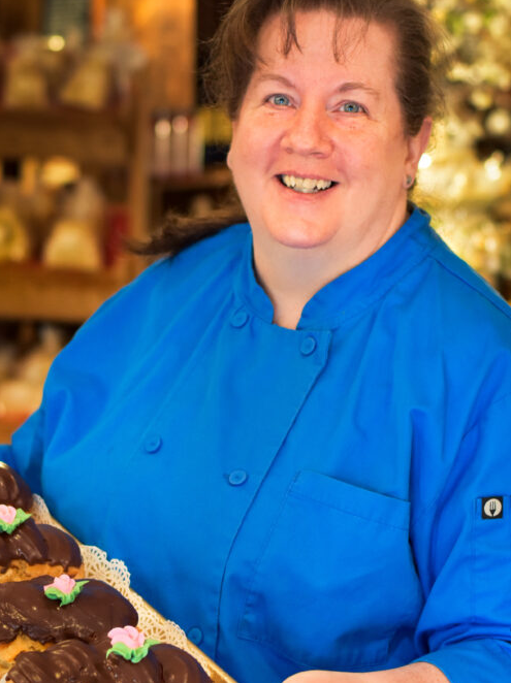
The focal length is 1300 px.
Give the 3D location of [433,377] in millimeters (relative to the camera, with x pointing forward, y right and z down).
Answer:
(1510, 206, 41)

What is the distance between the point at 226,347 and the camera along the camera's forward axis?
67.8 inches

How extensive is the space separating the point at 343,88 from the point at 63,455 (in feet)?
2.11

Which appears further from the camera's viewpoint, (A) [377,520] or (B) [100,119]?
(B) [100,119]

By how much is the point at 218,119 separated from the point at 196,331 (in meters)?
3.42

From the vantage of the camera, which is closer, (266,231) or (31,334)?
(266,231)

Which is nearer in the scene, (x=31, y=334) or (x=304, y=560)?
(x=304, y=560)

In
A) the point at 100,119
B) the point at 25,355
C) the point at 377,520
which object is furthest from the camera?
the point at 25,355

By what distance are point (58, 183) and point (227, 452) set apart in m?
3.79

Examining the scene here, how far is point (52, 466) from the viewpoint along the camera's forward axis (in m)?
1.84

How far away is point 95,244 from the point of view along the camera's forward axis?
367cm

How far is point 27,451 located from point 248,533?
589mm

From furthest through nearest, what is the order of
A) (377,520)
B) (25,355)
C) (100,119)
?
(25,355)
(100,119)
(377,520)

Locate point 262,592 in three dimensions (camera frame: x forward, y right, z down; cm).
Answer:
(151, 1, 29)

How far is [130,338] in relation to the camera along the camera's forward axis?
1.90m

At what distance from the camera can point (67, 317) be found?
361 cm

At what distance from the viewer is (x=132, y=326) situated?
192 cm

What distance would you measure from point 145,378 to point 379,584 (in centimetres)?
50

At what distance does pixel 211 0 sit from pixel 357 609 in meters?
3.75

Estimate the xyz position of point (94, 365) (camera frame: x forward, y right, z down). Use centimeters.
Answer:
(190, -23, 4)

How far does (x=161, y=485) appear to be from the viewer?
5.42ft

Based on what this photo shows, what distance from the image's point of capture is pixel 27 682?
1428 mm

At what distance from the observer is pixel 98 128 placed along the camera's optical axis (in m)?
3.58
